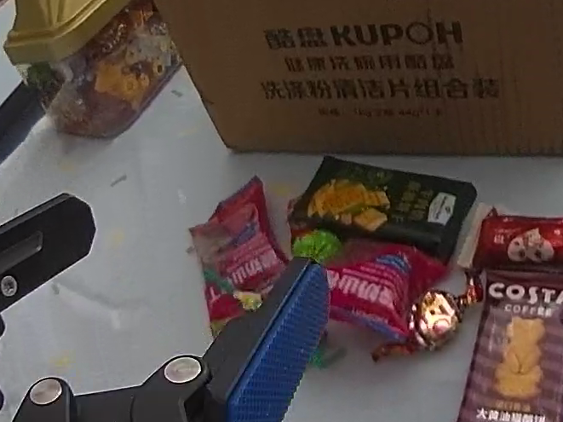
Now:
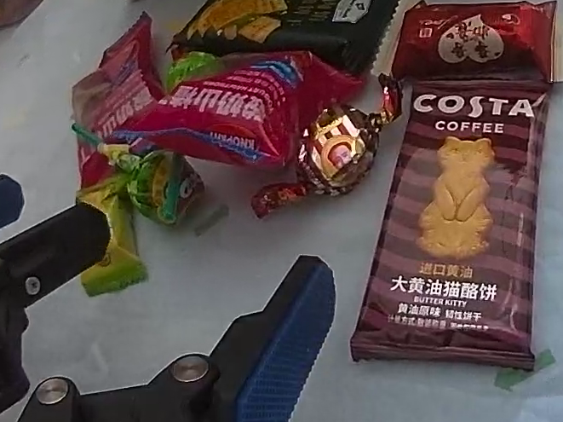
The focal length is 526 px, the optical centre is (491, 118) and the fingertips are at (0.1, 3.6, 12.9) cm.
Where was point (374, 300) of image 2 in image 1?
out of view
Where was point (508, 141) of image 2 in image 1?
[554, 322]
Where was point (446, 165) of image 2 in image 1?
[512, 337]
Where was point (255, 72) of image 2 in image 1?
[381, 265]
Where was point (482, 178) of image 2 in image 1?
[537, 346]
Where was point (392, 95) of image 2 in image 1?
[475, 285]
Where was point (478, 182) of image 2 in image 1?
[534, 349]
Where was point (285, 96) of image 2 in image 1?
[402, 284]
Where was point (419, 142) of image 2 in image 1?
[493, 320]
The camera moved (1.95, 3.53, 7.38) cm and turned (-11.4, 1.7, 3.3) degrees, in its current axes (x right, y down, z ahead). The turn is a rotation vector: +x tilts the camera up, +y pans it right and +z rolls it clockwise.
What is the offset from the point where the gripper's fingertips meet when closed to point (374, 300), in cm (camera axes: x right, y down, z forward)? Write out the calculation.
In image 1: out of view, so can't triangulate
Depth ~ 12.6 cm
Right of the camera ~ -3.0 cm
Down from the camera ~ 4.6 cm
Offset = (right, down, depth) - fingertips = (-3.0, 4.6, 12.6) - (0.1, 3.6, 12.9) = (-3.1, 1.0, -0.3) cm
Between the fingers? maybe
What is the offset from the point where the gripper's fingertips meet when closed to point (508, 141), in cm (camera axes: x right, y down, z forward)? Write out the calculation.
In image 1: (554, 322)
Lens distortion: too large to triangulate
Depth ~ 15.1 cm
Right of the camera = (x - centre x) * depth / focal length = (508 - 491) * 15.1 / 526 = 0.5 cm
Down from the camera = (y - centre y) * depth / focal length = (141 - 118) * 15.1 / 526 = 0.7 cm
Offset = (right, down, depth) - fingertips = (0.5, 0.7, 15.1) - (0.1, 3.6, 12.9) = (0.4, -2.9, 2.2) cm
Between the fingers? no
